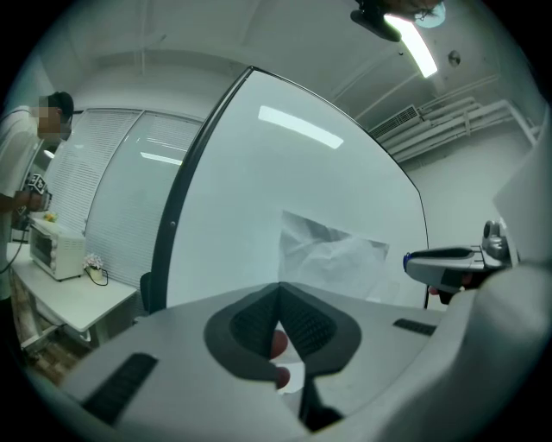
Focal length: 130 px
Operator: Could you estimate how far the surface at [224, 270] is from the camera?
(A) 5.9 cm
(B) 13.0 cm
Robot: B
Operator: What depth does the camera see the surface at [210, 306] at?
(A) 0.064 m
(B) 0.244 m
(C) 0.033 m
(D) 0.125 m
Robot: D
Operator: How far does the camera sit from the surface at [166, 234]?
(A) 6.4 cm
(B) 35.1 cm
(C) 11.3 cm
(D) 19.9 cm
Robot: C
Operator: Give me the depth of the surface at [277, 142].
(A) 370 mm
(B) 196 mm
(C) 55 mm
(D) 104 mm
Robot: B
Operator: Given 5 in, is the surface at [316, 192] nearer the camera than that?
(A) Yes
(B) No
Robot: B
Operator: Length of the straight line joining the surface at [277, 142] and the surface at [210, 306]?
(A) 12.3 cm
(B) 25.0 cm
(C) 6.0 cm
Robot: B
